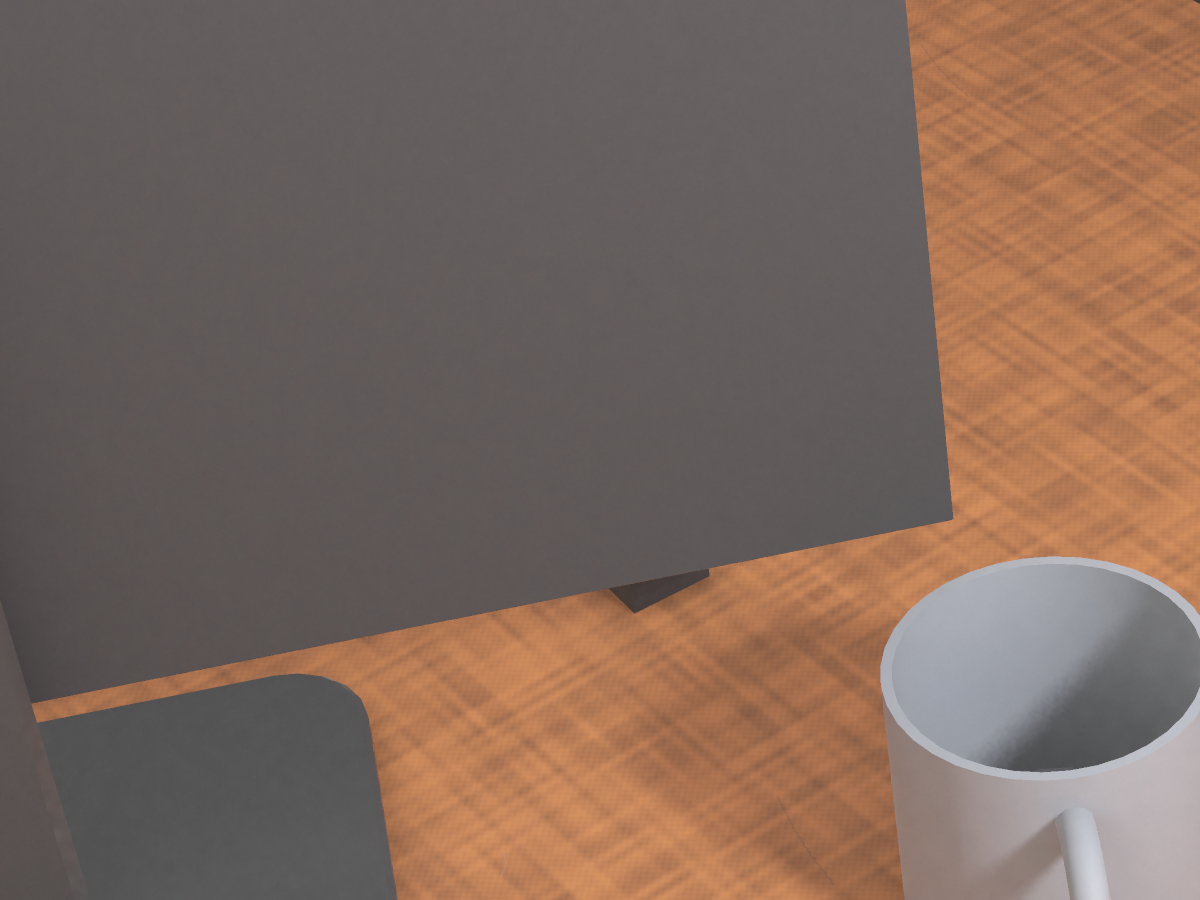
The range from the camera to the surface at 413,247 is 91.9 cm.
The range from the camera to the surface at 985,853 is 95.5 cm.
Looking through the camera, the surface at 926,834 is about 96.9 cm away.
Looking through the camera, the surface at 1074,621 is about 100.7 cm away.
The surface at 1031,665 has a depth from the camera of 101.9 cm.
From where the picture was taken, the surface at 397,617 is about 98.8 cm away.
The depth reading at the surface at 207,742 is 108.7 cm.
